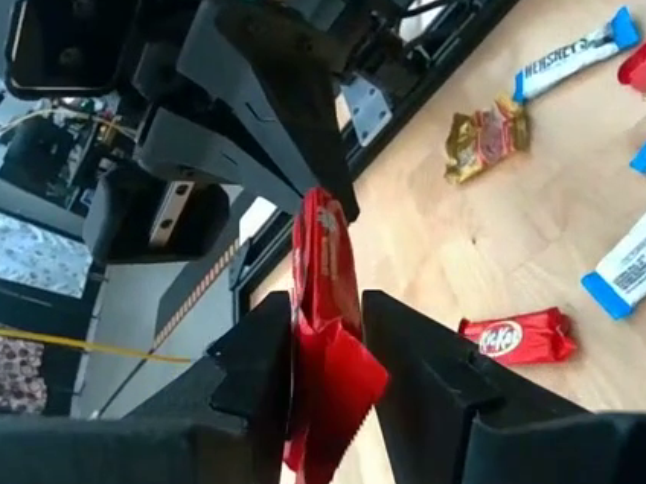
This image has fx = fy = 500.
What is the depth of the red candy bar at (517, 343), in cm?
31.9
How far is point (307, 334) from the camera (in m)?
0.09
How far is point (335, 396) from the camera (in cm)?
8.2
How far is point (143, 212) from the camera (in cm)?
21.8
